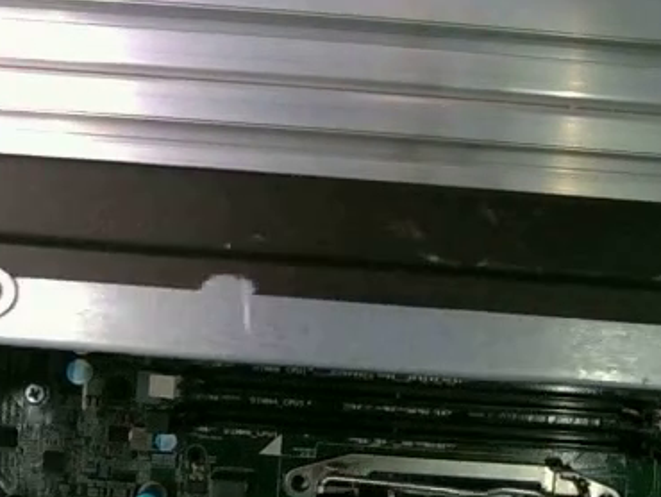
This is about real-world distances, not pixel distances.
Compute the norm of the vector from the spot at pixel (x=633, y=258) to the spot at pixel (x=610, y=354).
1.0 cm

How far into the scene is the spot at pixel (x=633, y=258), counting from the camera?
6.9 cm

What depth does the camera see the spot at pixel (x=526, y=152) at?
25.3 cm

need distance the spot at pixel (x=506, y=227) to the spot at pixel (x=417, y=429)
15.9 cm

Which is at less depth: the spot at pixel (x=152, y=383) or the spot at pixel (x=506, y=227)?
the spot at pixel (x=506, y=227)

